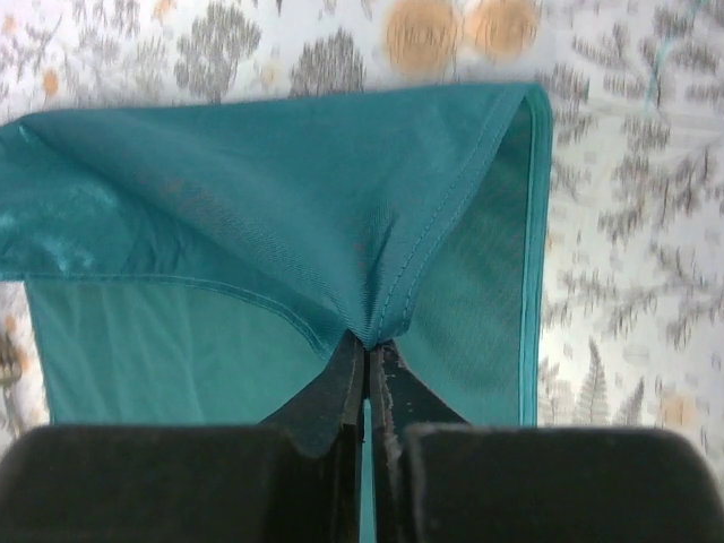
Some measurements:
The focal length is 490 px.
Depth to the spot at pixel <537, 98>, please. About 0.215 m.
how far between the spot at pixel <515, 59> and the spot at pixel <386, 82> About 0.066 m.
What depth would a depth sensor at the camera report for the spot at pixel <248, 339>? About 0.341 m.
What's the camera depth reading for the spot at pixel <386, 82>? About 0.254 m.
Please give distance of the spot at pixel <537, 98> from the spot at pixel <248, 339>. About 0.236 m.
